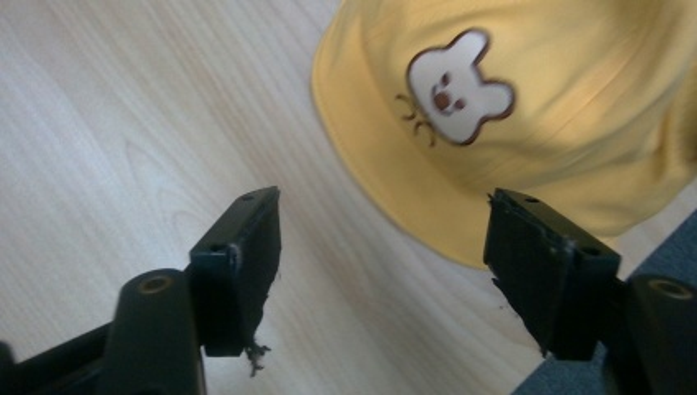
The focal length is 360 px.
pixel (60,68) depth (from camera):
19.0 cm
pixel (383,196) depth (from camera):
20.4 cm
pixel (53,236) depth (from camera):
18.0 cm
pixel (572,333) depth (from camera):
7.1 cm
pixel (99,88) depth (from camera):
19.2 cm
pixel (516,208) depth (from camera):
8.8 cm
